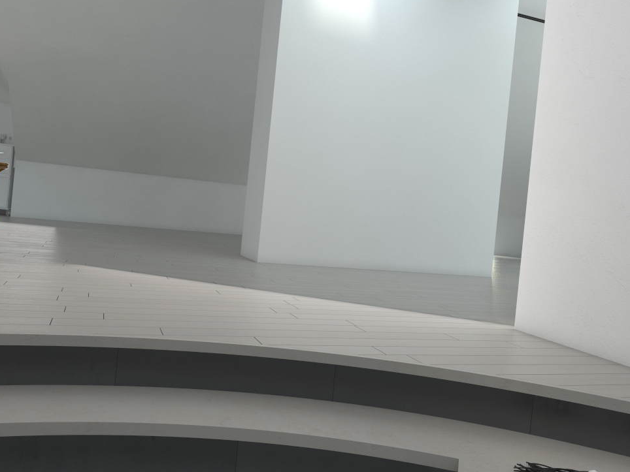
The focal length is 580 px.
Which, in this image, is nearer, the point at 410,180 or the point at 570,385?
the point at 570,385

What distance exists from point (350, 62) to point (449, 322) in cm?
339

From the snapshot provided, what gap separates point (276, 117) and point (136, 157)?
4869mm

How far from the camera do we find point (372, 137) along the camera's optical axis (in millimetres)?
5770

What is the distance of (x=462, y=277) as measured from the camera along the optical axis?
5.94 meters

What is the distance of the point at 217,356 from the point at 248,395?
7.0 inches

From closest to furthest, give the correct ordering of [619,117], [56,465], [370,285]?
[56,465] → [619,117] → [370,285]

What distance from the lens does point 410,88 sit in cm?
588

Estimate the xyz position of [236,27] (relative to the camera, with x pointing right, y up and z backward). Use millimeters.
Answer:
(-1038, 2781, -7631)

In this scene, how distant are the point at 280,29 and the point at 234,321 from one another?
12.0ft

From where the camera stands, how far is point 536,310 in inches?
114

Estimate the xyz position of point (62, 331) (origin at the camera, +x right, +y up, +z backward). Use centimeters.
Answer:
(-89, -34, -206)

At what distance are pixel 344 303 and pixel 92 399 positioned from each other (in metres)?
1.71

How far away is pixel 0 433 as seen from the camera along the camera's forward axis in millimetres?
1651

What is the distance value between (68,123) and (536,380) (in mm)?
8362

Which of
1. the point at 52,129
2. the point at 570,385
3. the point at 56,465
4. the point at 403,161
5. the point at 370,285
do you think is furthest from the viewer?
the point at 52,129

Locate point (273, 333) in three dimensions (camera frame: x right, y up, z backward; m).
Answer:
(-0.17, -0.40, -2.37)

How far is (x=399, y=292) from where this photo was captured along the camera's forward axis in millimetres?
4144

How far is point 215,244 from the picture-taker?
7.37 metres

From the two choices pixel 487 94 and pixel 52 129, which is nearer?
pixel 487 94

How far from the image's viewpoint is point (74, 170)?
9.54 metres

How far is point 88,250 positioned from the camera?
504 cm

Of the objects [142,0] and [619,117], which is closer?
[619,117]
